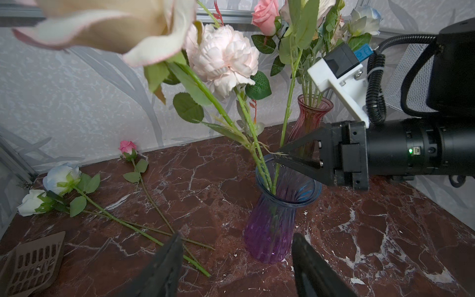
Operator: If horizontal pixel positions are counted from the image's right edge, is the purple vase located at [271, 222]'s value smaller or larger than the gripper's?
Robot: smaller
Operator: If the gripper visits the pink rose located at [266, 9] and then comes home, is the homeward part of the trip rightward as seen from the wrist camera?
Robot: no
